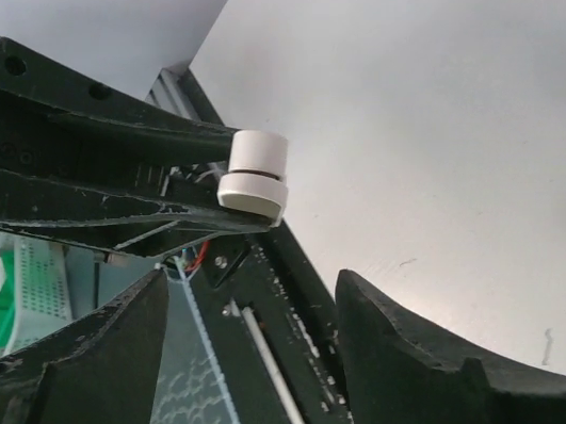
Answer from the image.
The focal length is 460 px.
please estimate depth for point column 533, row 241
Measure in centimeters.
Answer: 30 centimeters
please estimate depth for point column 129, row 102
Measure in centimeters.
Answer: 19 centimeters
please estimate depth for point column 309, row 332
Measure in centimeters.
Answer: 41 centimeters
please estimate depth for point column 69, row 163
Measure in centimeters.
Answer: 20 centimeters
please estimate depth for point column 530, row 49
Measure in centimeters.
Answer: 33 centimeters
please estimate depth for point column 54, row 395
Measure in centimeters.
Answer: 6 centimeters
